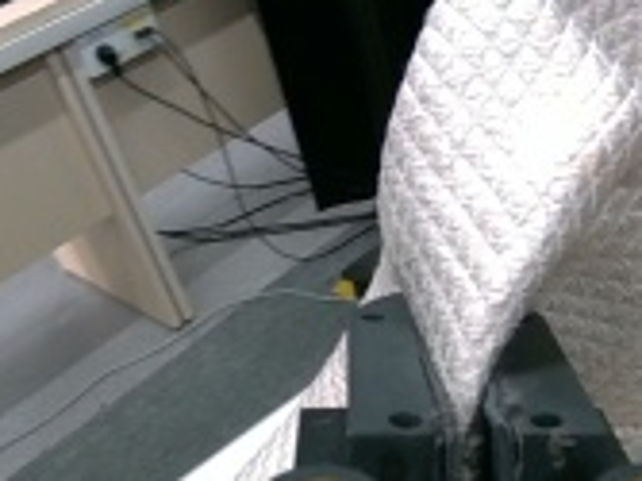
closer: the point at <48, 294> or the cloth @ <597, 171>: cloth @ <597, 171>
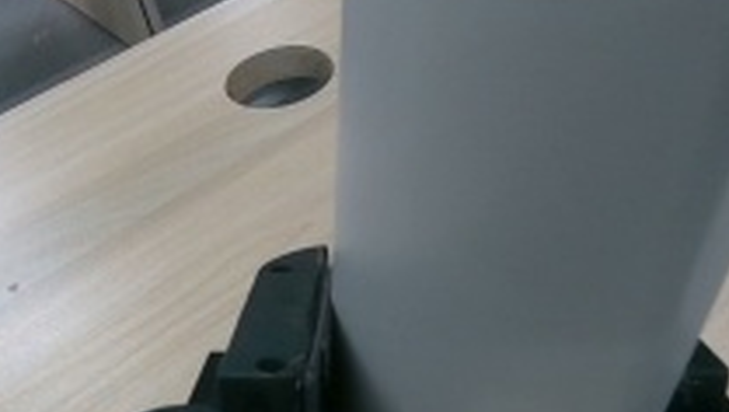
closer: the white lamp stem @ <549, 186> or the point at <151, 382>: white lamp stem @ <549, 186>
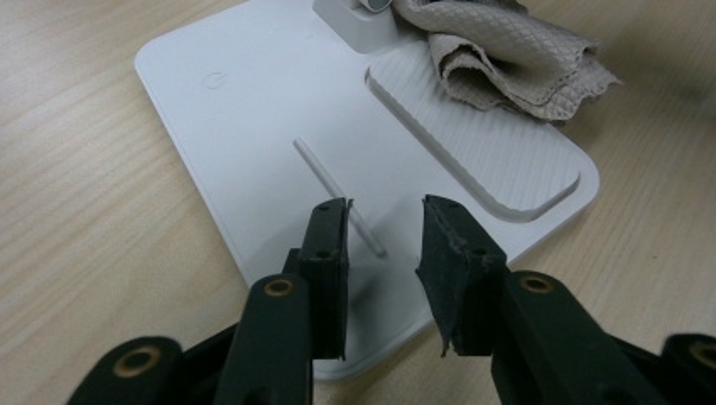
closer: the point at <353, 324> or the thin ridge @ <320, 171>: point at <353, 324>
